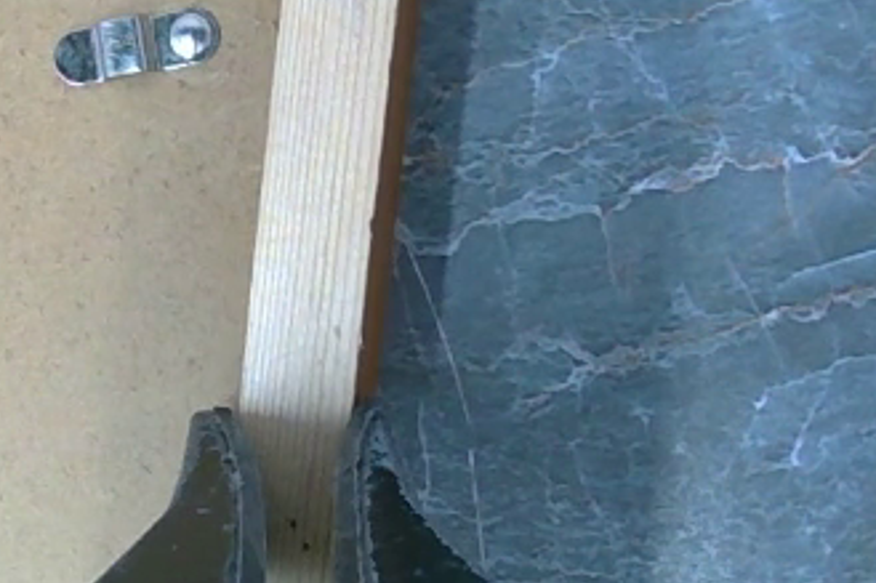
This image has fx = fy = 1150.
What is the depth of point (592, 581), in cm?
15.7
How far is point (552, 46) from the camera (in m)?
0.16
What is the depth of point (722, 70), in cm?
15.3
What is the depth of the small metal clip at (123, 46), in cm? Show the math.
Real size ≈ 2.3 cm
Endpoints: (53, 59), (216, 31)
Apparent size = sqrt((216 - 53)^2 + (59 - 31)^2) = 165 px
Distance from the camera = focal length * real size / apparent size = 1150 * 2.3 / 165 = 16.0 cm
